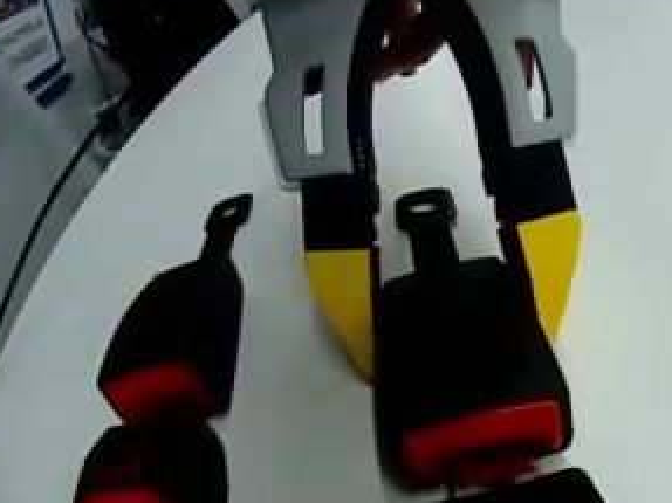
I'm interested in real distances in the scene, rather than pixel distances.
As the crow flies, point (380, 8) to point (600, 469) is 15.7 centimeters.
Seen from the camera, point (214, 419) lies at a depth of 17.7 centimeters.
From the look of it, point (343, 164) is 15.3 centimeters from the camera.
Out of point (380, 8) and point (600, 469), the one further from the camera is point (380, 8).
